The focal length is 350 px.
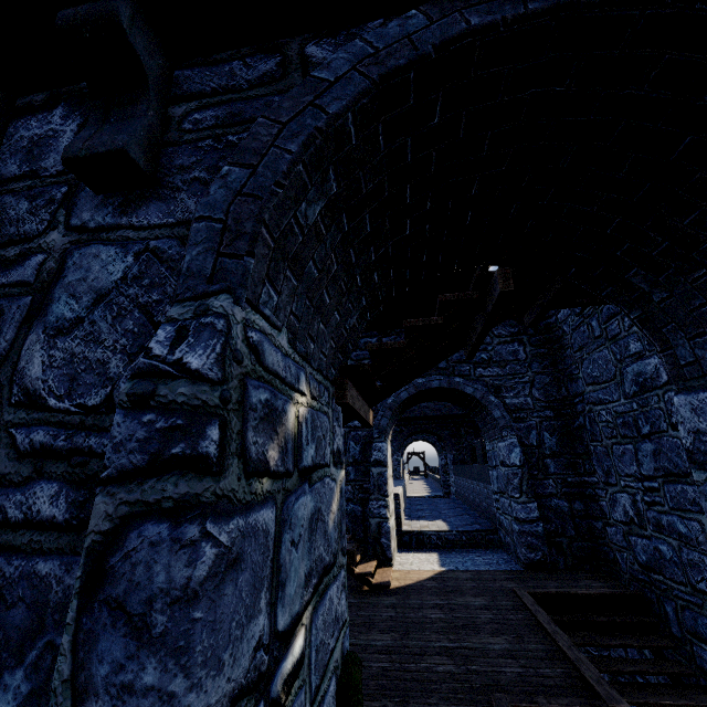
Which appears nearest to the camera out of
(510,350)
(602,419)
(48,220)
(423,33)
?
(423,33)

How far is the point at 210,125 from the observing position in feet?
5.73

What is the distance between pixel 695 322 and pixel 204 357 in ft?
10.9

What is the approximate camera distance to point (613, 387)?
6547mm

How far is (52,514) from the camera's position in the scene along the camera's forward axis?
50.2 inches

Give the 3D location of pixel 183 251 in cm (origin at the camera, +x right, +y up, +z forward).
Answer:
(-74, 44, 154)

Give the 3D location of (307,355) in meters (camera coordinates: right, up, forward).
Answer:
(-0.29, -0.01, 2.22)

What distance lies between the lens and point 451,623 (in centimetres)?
522

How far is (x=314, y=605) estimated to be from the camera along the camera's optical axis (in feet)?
6.37

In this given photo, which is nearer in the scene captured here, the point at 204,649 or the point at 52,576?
the point at 204,649

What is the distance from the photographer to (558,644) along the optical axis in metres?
4.41

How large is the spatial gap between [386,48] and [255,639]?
96.6 inches

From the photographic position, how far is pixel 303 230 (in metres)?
1.76

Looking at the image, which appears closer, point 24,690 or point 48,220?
point 24,690

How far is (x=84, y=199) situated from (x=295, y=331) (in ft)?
3.95

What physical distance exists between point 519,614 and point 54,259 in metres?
7.06

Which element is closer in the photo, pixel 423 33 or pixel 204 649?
pixel 204 649

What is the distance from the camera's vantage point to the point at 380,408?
30.2 ft

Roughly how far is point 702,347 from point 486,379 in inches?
256

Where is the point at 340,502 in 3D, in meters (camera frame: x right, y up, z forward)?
(-0.10, -1.20, 2.86)

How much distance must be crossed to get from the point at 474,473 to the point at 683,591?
7.65 m

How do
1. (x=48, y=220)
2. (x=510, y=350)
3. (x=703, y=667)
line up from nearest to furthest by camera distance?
(x=48, y=220), (x=703, y=667), (x=510, y=350)

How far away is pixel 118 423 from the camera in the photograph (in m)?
1.11
